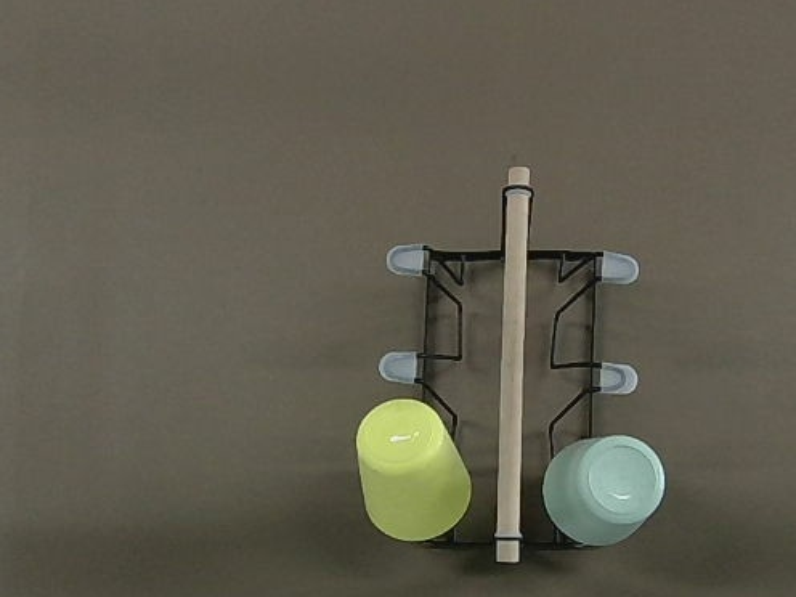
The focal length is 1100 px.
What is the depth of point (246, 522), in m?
0.85
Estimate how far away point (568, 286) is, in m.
0.86
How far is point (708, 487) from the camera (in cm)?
84.9
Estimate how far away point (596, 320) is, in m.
0.87
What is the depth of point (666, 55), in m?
0.89
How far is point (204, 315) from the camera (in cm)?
86.8
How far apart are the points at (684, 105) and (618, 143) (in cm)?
6.2
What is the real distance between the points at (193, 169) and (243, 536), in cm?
29.6
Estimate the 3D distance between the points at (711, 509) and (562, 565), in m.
0.12
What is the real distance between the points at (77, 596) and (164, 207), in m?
0.31
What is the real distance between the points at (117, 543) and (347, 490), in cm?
18.1
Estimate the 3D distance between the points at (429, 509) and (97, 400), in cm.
30.2
